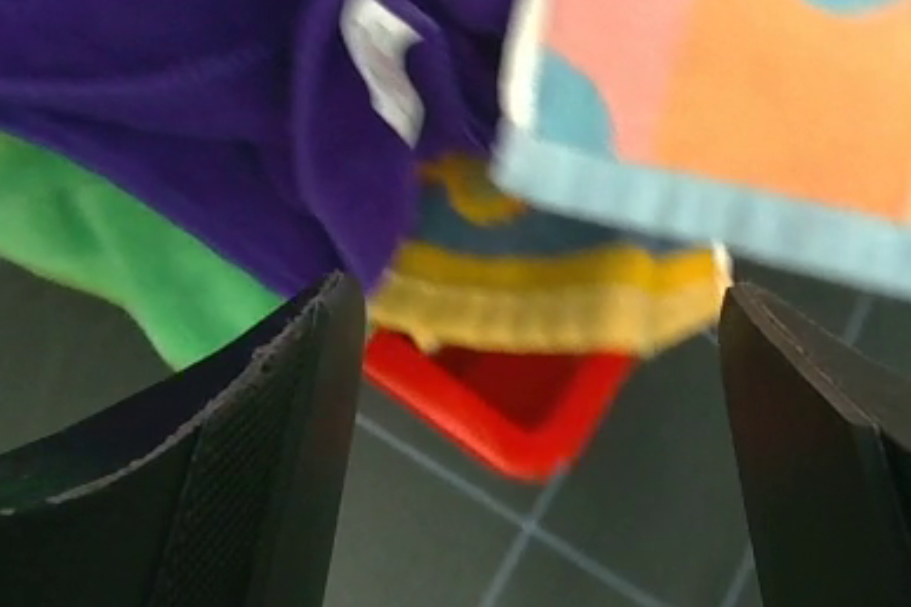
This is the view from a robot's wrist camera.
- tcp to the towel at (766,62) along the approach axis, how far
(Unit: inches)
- 2.8in.
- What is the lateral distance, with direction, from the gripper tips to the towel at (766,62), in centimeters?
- Looks like 4.9cm right.
